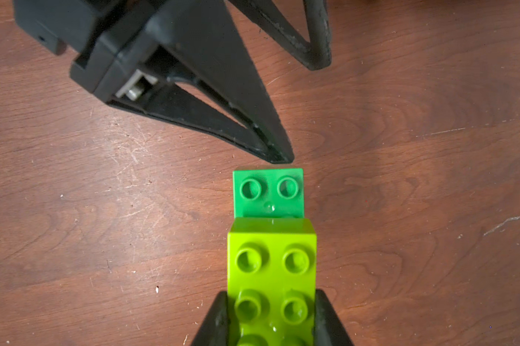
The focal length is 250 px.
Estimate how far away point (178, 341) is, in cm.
24.8
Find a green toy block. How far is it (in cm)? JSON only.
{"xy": [270, 246], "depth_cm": 8.6}
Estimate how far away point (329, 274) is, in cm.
25.4
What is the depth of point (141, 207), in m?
0.239
